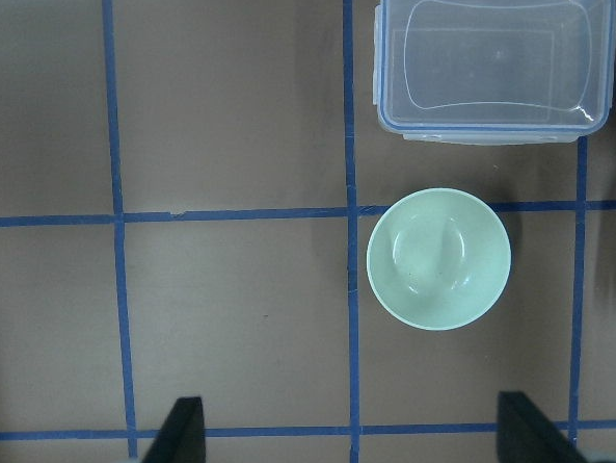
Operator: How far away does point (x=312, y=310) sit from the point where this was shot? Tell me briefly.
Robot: The depth of point (x=312, y=310) is 514mm.
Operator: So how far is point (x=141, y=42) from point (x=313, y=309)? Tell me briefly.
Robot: A straight line from point (x=141, y=42) to point (x=313, y=309) would be 326mm long.
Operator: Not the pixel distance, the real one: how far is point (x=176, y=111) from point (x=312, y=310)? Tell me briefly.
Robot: Point (x=312, y=310) lies at a distance from point (x=176, y=111) of about 250mm.
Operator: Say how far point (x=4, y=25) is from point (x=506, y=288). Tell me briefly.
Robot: The real-world distance between point (x=4, y=25) and point (x=506, y=288) is approximately 585mm.
